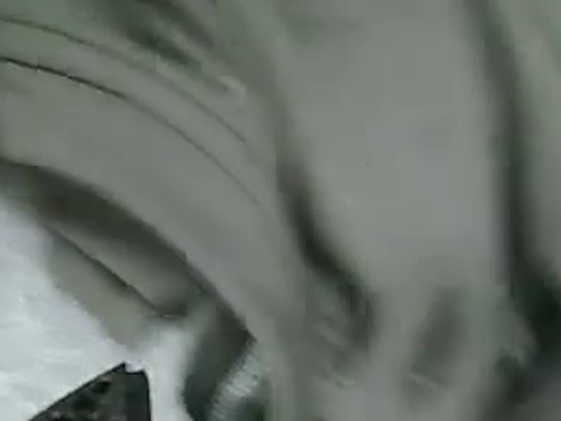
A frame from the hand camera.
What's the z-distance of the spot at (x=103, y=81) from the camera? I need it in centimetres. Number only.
19.1

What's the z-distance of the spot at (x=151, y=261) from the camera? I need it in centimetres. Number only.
20.8

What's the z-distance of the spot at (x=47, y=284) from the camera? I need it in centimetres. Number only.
22.2

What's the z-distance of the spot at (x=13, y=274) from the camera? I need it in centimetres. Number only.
22.3

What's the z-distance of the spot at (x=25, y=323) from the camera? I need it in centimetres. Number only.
22.8

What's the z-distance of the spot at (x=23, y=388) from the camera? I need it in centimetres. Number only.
23.5

